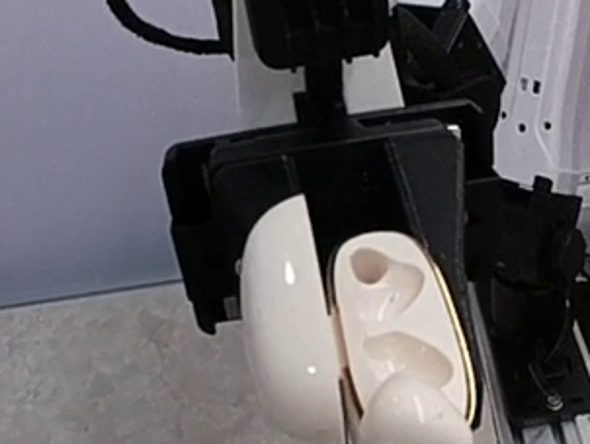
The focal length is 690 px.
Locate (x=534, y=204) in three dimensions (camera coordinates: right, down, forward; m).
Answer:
(0.159, -0.014, 0.443)

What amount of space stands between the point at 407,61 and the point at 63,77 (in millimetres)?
469

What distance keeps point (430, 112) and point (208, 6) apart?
18.47 inches

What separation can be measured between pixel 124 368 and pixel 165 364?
41mm

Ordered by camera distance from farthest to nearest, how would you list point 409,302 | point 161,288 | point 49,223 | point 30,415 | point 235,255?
point 49,223 > point 161,288 > point 30,415 > point 235,255 > point 409,302

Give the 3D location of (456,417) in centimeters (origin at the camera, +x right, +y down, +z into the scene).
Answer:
(2.8, 3.2, 11.1)

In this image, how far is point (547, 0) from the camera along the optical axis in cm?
42.3

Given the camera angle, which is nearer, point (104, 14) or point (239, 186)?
point (239, 186)

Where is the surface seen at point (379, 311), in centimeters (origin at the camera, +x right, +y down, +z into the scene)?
(1.7, 1.7, 13.4)

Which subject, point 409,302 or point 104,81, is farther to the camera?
point 104,81

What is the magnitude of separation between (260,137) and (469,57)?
0.549 ft

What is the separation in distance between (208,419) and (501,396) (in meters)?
0.234

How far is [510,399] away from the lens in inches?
19.14

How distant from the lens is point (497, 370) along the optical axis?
524mm

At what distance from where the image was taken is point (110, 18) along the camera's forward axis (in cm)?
63.2

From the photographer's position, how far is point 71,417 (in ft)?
1.863

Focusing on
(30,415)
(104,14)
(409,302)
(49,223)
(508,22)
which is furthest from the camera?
(49,223)

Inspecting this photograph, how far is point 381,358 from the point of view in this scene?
0.125 m

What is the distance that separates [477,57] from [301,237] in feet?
0.764

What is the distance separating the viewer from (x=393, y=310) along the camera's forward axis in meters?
0.134

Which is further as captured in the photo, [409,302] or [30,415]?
[30,415]

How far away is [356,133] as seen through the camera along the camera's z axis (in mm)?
190

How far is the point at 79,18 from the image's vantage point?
62.9 cm
